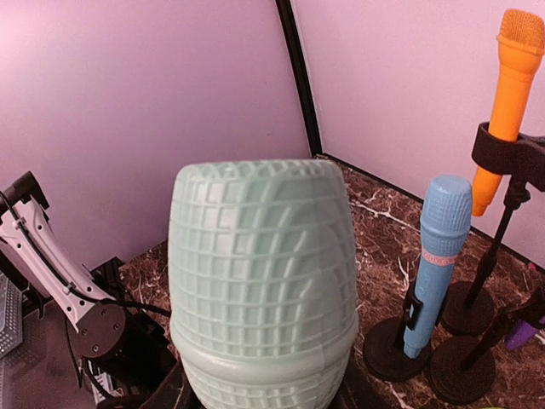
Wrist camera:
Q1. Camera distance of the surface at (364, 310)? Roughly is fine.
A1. Along the camera's viewing axis, the surface at (364, 310) is 469 mm out.

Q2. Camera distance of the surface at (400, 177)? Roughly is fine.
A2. Along the camera's viewing axis, the surface at (400, 177) is 694 mm out.

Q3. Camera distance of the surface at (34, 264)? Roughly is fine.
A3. Along the camera's viewing axis, the surface at (34, 264) is 249 mm out.

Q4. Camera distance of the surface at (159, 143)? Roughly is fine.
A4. Along the camera's viewing axis, the surface at (159, 143) is 709 mm out.

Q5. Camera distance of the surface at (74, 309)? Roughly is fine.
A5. Along the camera's viewing axis, the surface at (74, 309) is 255 mm out.

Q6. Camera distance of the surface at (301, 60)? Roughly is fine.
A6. Along the camera's viewing axis, the surface at (301, 60) is 788 mm out.

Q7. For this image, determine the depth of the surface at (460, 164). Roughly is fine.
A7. The camera sees the surface at (460, 164) at a depth of 510 mm.

